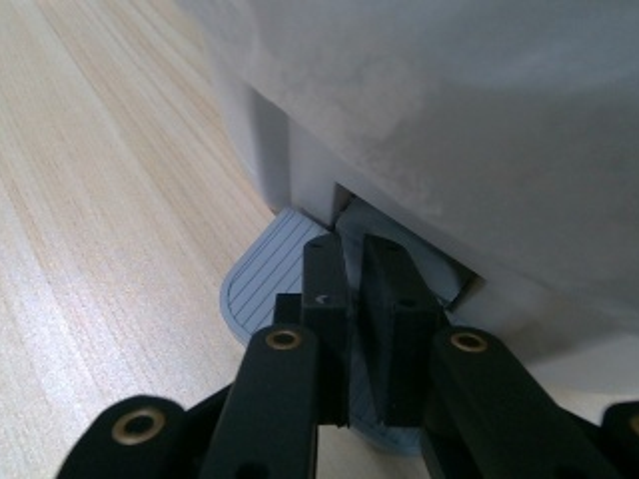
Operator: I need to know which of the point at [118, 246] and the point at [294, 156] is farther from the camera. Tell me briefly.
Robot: My answer is the point at [118, 246].
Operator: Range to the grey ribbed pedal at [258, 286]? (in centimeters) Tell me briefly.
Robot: Depth: 9.9 cm.
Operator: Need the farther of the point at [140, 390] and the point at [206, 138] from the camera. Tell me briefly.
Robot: I think the point at [206, 138].
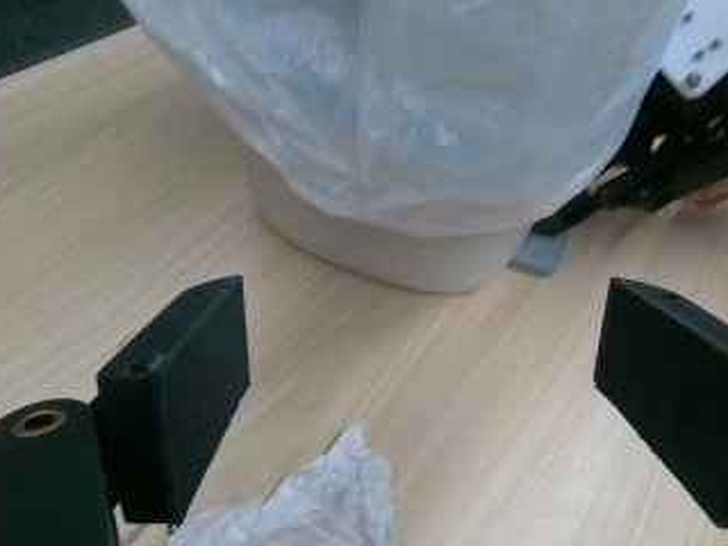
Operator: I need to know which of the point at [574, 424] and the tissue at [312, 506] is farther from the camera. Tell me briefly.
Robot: My answer is the point at [574, 424].
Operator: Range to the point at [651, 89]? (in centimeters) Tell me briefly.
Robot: Depth: 25.0 cm.
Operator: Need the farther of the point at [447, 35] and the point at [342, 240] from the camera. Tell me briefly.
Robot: I think the point at [342, 240].
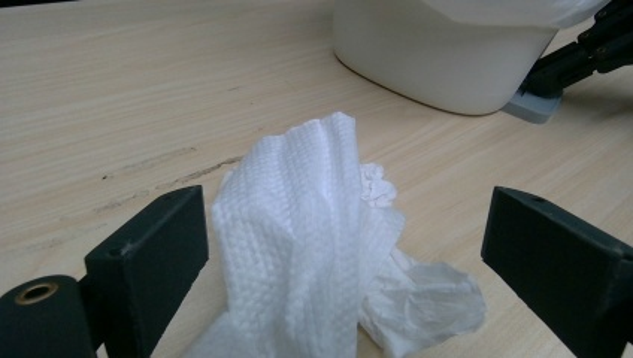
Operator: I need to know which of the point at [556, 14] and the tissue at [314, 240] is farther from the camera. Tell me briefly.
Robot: My answer is the point at [556, 14].
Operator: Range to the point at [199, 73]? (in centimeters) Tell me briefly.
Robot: Depth: 28.4 cm.
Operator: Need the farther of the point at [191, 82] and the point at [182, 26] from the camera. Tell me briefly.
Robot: I think the point at [182, 26].
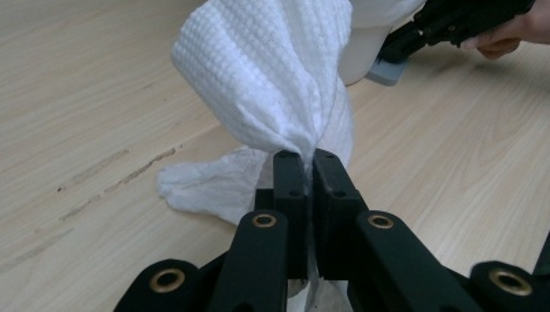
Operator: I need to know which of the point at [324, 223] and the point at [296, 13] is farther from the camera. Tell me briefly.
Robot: My answer is the point at [296, 13].
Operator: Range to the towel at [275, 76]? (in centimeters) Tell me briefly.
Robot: Depth: 11.6 cm.
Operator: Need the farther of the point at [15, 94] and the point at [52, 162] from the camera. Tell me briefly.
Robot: I think the point at [15, 94].
